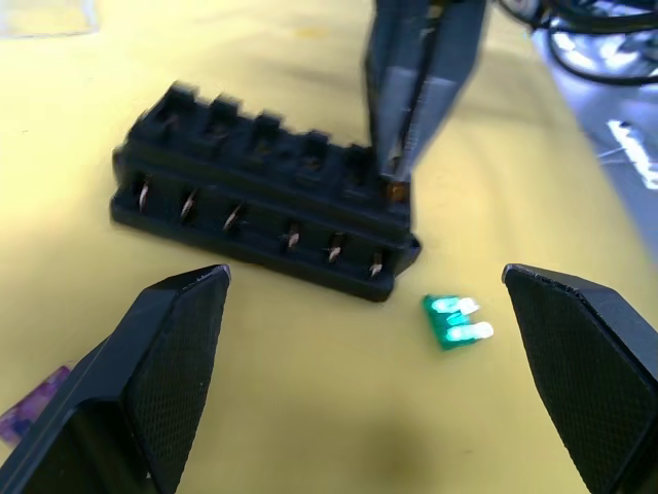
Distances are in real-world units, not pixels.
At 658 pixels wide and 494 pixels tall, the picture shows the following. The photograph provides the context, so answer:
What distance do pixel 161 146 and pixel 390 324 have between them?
90 mm

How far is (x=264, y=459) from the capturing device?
91 millimetres

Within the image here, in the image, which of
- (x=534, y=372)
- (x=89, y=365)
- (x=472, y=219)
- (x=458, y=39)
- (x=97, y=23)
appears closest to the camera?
(x=89, y=365)

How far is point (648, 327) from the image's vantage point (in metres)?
0.07

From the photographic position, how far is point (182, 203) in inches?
5.08

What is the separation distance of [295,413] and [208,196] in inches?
2.73

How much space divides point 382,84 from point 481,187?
87 millimetres

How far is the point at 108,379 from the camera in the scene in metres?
0.06

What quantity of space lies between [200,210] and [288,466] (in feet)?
0.26

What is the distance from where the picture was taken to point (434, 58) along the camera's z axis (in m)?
0.11

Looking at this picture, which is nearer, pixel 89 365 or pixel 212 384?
pixel 89 365

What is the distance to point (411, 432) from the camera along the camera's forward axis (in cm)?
10.5

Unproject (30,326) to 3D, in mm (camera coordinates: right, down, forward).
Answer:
(-81, 23, 107)

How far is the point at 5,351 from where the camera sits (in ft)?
0.34

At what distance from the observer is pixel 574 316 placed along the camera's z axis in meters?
0.07

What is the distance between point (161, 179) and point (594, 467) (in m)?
0.13

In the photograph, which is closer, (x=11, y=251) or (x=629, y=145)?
(x=11, y=251)

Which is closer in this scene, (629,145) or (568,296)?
(568,296)

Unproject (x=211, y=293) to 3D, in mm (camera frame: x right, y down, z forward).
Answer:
(-26, 11, 89)

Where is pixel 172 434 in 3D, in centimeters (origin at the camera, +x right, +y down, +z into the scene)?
(-2.7, 3.3, 6.8)

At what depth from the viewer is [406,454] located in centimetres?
10.1

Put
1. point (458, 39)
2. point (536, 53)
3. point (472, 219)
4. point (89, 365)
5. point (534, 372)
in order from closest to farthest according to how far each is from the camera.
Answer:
point (89, 365)
point (534, 372)
point (458, 39)
point (472, 219)
point (536, 53)

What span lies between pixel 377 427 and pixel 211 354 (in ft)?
0.16
